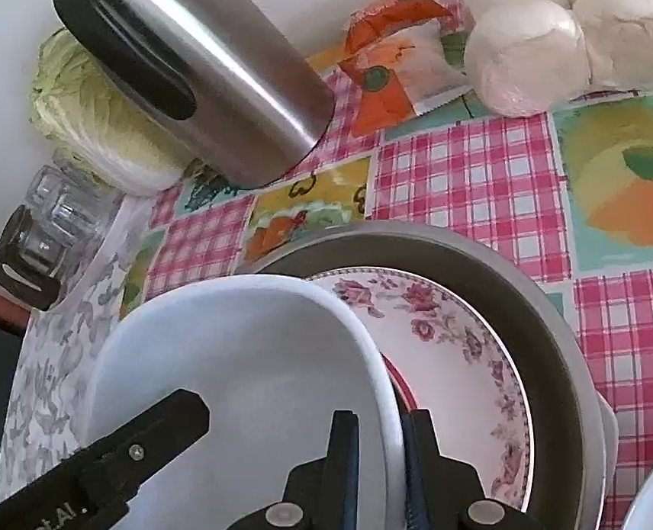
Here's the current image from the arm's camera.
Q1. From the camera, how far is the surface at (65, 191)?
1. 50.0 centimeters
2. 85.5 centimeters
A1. 1

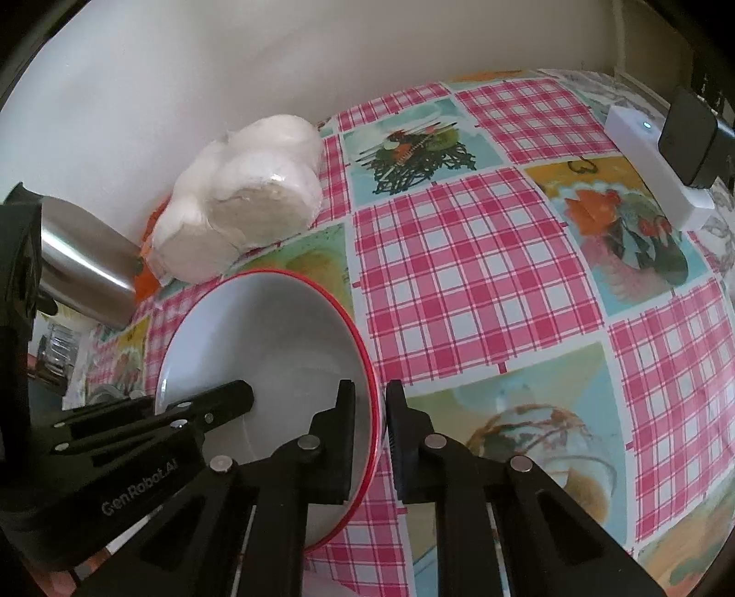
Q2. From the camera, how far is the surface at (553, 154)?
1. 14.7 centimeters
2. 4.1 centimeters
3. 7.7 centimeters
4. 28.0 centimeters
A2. 1

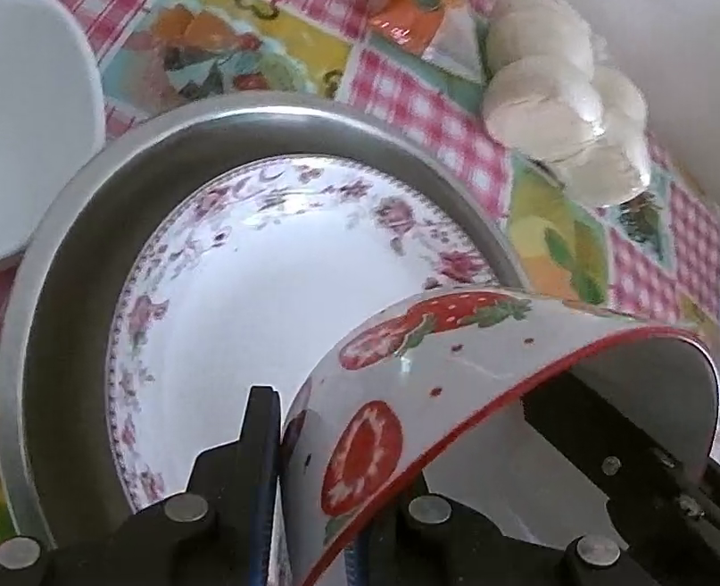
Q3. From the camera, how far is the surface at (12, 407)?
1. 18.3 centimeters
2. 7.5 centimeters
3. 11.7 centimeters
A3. 3

